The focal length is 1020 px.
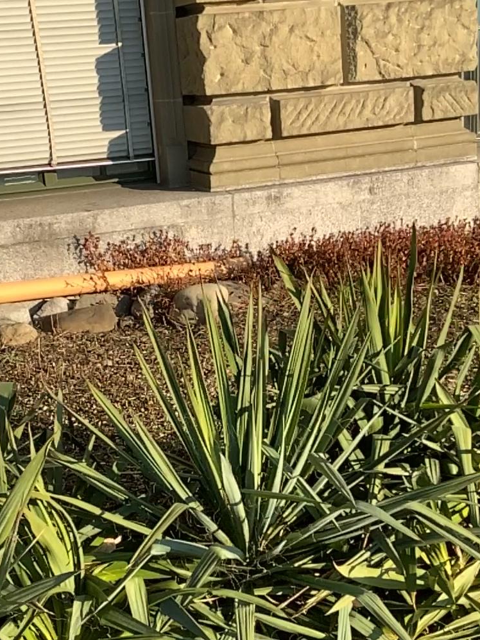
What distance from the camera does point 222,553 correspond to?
2.25 m

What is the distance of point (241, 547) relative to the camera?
2373 mm

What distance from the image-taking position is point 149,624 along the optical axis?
2.17m

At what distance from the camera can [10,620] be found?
210cm

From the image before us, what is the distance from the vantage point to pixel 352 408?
101 inches

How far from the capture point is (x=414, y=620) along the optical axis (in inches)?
91.7

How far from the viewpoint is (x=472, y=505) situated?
8.00ft
